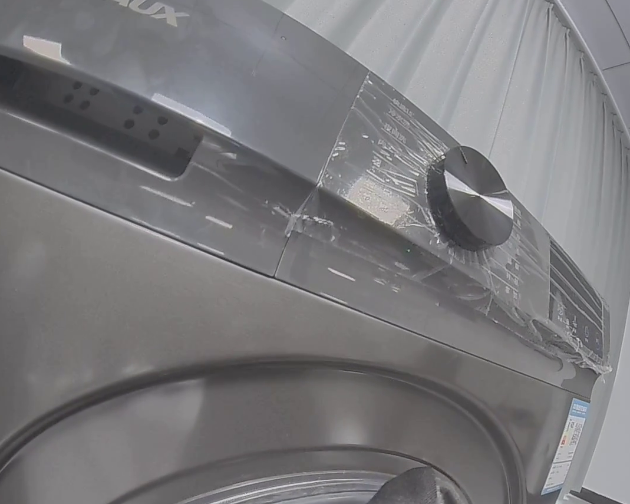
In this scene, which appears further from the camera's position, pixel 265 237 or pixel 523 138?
pixel 523 138

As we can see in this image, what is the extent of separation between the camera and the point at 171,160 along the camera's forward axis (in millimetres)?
120

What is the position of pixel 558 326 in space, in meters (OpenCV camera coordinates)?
(0.192, 0.054, 0.187)

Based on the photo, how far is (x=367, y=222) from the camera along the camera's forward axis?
13.7cm

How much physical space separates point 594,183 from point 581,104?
1.647 feet

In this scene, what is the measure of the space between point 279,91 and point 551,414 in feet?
1.042

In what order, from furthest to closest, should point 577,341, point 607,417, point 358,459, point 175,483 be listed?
point 607,417 → point 577,341 → point 358,459 → point 175,483

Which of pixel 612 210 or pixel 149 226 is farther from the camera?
pixel 612 210

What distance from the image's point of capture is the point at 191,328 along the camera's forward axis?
117 mm

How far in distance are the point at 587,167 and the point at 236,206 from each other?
1.963 meters

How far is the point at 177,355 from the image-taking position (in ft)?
0.377

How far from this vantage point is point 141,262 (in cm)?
11.4

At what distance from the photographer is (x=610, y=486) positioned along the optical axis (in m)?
1.004

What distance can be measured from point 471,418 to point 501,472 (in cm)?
8.1

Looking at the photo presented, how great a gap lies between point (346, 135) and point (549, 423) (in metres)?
0.290

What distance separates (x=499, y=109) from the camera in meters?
0.993

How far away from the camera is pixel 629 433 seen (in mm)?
1082

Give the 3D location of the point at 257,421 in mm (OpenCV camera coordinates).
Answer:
(-30, 76, 131)

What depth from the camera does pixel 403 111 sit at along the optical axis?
165 mm

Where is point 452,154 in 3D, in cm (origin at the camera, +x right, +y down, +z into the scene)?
(7.1, -5.6, 15.5)

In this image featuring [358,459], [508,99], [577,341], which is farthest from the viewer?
[508,99]

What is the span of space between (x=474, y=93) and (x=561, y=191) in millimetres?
657
